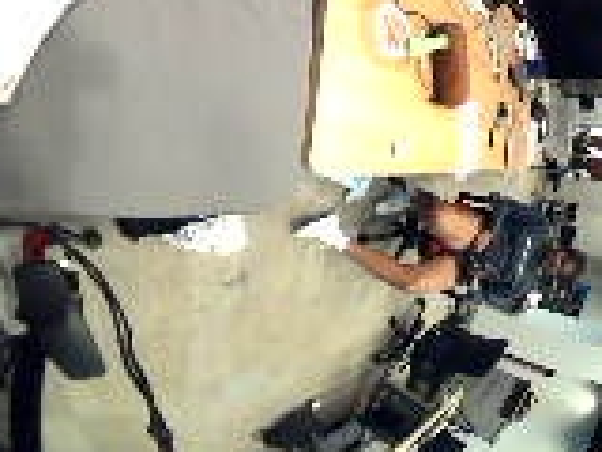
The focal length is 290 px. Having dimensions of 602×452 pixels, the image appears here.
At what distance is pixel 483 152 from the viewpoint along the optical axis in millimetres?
1005

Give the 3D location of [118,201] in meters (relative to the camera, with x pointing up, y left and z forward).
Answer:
(0.016, 0.197, 0.282)

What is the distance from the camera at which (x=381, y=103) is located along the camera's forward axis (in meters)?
0.559

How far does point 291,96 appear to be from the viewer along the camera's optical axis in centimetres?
37.3

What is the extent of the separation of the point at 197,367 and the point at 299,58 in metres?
1.591

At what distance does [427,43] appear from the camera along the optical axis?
1.796ft

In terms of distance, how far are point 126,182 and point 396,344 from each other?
9.789ft

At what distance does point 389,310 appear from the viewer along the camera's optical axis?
8.230 ft

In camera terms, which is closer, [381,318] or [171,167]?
[171,167]

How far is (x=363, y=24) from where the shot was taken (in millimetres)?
472

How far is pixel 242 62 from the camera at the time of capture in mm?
315

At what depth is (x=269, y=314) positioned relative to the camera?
166.4 cm

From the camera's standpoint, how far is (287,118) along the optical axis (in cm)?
38.1

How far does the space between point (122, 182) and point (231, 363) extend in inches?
62.09

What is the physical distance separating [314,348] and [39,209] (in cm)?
199.2

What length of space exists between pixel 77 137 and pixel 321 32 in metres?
0.417

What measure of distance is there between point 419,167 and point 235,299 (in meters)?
1.120

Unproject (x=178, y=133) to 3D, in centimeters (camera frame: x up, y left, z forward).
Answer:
(10.0, 13.8, 29.9)

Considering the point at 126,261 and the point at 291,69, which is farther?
the point at 126,261

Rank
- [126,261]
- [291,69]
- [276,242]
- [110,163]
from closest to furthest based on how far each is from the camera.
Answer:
[110,163] → [291,69] → [126,261] → [276,242]

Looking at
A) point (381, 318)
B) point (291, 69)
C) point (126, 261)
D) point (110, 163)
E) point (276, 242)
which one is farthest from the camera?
point (381, 318)

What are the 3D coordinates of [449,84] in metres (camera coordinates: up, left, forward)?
(0.306, -0.375, 0.622)

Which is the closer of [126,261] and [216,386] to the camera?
[126,261]
